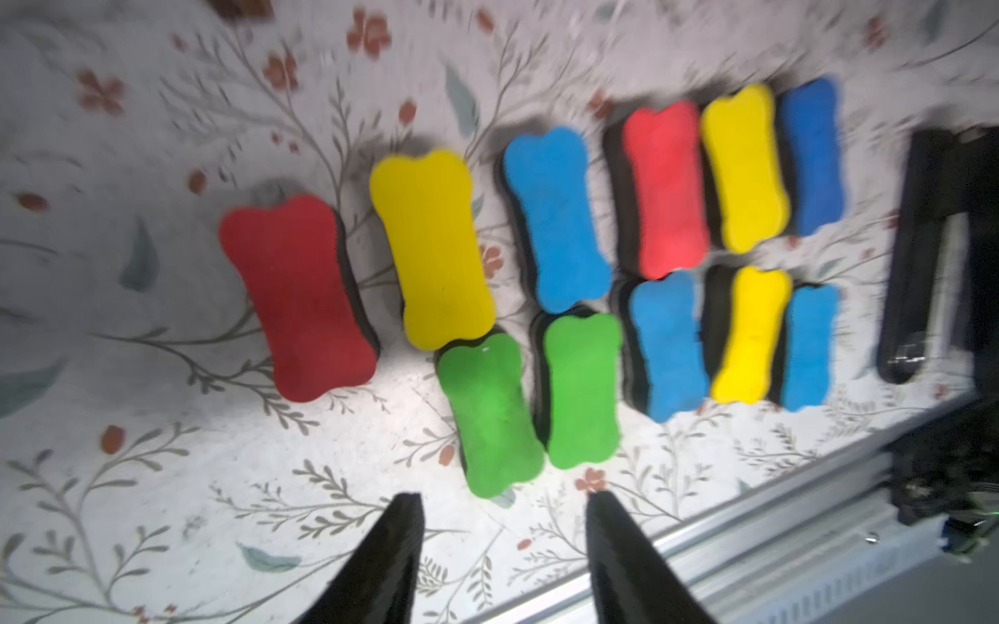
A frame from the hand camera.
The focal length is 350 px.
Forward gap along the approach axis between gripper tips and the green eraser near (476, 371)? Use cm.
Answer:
Around 6.0 cm.
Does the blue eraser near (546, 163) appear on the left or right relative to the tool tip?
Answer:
Right.
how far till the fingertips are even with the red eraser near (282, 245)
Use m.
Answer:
Around 0.056 m.
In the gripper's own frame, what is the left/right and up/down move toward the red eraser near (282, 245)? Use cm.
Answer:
Left 7.5 cm; up 5.2 cm.
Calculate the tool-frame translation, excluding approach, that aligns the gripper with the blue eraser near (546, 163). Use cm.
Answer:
Right 1.9 cm; up 7.4 cm.
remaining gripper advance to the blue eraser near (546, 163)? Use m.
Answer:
Around 0.090 m.
